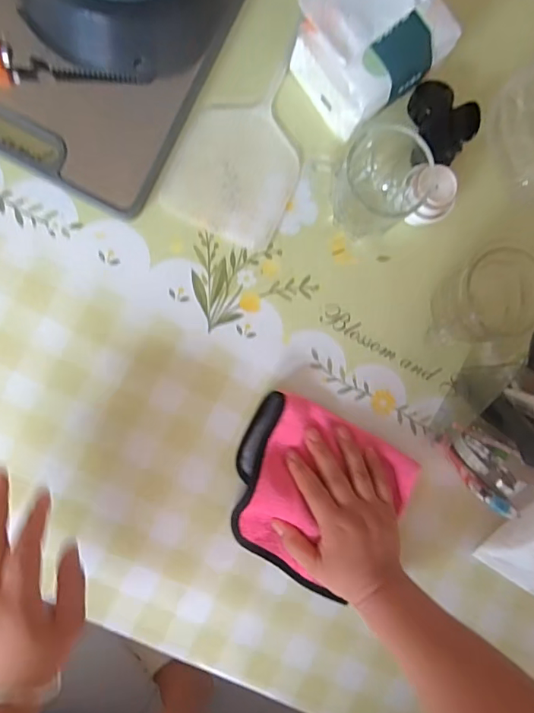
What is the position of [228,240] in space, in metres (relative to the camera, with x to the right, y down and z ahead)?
(-0.037, -0.109, 0.490)

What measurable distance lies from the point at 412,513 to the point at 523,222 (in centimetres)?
32.6

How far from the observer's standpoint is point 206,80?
500mm

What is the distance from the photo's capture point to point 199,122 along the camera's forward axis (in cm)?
49.6

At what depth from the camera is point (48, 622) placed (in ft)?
1.110

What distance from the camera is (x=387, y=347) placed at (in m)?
0.507

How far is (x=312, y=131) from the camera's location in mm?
498

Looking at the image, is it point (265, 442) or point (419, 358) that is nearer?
point (265, 442)

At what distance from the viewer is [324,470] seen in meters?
0.454

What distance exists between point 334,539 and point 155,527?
169mm

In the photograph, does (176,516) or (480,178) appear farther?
(480,178)

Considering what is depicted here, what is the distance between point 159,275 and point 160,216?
0.180ft

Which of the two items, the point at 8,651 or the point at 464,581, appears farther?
the point at 464,581

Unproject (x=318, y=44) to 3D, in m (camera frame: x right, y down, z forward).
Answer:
(0.044, -0.261, 0.446)

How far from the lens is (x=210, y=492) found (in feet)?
1.528

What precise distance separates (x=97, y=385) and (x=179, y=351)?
0.081 m

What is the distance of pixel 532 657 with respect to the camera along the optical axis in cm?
49.3

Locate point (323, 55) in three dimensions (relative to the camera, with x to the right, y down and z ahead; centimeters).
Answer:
(4.9, -25.5, 44.9)

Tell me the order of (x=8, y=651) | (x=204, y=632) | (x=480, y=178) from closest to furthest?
1. (x=8, y=651)
2. (x=204, y=632)
3. (x=480, y=178)

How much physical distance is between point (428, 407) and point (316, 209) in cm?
22.7

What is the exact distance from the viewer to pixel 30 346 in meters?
0.457

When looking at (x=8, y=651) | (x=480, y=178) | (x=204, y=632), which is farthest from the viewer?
(x=480, y=178)

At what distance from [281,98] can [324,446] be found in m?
0.337
